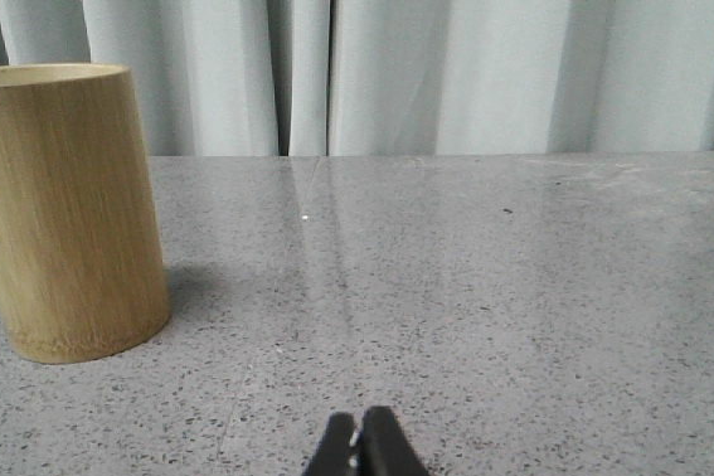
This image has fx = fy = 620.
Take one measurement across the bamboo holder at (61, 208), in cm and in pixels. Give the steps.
Physical span ≈ 14.9 cm
Edge pixels: (37, 64), (82, 362)
Span in the image = √((82 − 37)² + (362 − 64)²) = 301 px
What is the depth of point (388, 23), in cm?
62.3
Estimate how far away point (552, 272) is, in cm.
38.7
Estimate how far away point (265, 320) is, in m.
0.335
